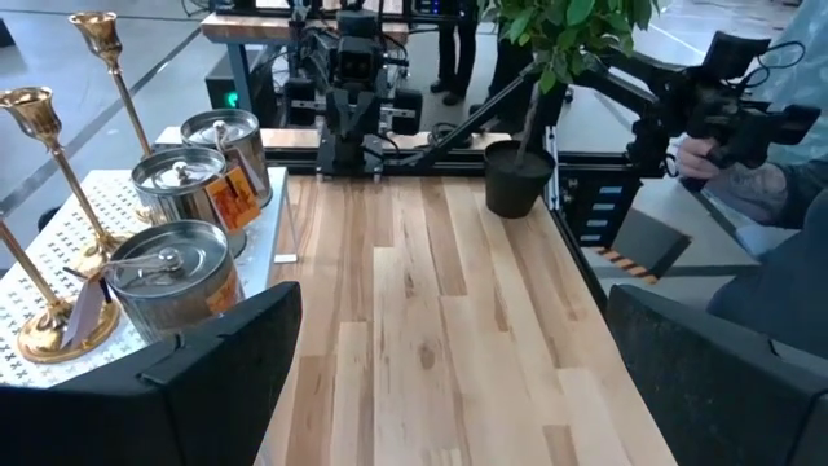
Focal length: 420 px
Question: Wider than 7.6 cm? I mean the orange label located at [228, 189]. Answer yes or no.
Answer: No.

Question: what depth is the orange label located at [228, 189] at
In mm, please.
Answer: It's 359 mm away.

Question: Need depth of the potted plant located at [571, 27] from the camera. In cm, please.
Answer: Looks like 51.2 cm.

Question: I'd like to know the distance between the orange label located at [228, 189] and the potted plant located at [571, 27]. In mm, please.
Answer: About 441 mm apart.

